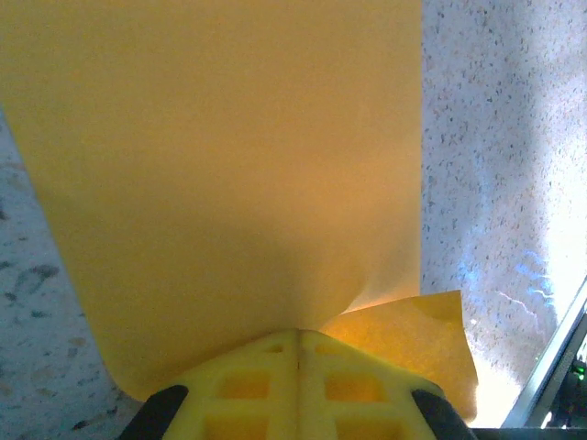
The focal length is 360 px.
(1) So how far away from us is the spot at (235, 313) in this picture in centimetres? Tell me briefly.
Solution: 8.1 cm from the camera.
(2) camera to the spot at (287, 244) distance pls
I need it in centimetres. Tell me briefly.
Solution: 8.8 cm from the camera.
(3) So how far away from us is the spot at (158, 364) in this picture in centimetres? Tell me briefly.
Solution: The camera is 7.1 cm from the spot at (158, 364).
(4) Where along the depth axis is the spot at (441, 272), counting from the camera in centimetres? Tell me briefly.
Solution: Maybe 14.7 cm.
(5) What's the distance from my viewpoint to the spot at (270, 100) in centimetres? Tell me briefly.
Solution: 7.8 cm, roughly.
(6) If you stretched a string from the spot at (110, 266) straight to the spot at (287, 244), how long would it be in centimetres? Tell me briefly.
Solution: I get 4.0 cm.
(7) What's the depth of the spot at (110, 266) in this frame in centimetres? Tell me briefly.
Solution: 6.2 cm.
